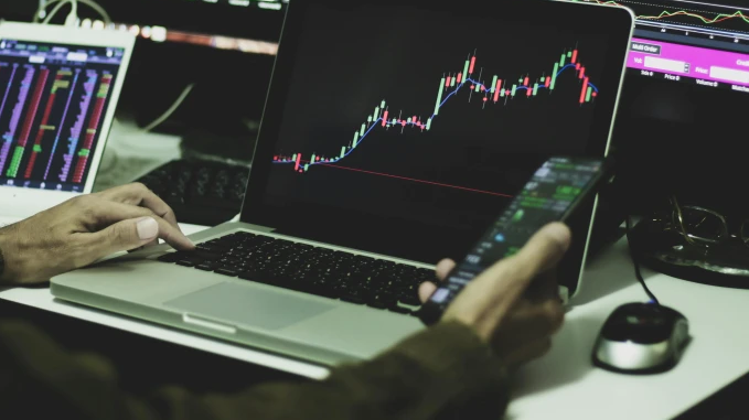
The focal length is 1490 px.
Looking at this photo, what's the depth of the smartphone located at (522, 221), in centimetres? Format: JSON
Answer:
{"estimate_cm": 103.3}
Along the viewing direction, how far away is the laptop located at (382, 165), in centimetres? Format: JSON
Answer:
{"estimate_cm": 122.1}
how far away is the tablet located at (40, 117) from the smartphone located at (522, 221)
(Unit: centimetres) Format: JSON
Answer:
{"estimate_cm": 50.8}
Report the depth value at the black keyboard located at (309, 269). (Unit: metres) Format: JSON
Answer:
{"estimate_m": 1.132}
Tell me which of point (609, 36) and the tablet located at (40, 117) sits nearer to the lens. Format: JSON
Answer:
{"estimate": "point (609, 36)"}
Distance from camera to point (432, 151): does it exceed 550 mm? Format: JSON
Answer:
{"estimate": true}
